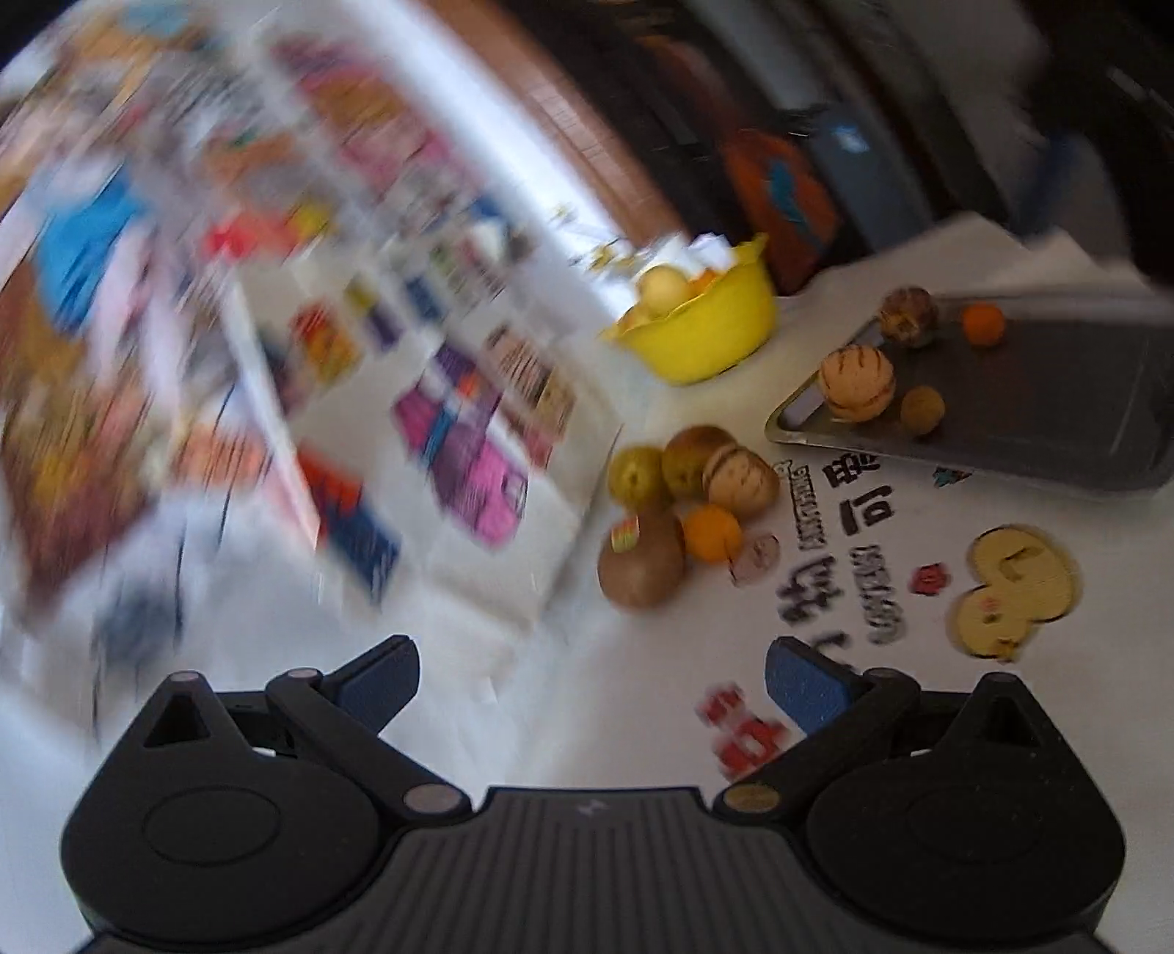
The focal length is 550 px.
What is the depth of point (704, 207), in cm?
80.5
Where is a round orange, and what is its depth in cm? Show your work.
Position in the image: (711, 528)
Edges: (709, 505), (718, 564)
Size in pixels = √((718 − 709)² + (564 − 505)²) = 60 px
True size ≈ 3.5 cm
Depth = focal length × true size / size in pixels = 550 × 3.5 / 60 = 32.1 cm
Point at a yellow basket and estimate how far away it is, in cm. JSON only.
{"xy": [727, 323], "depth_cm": 51.9}
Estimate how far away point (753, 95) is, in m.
1.07
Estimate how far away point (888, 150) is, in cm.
173.2
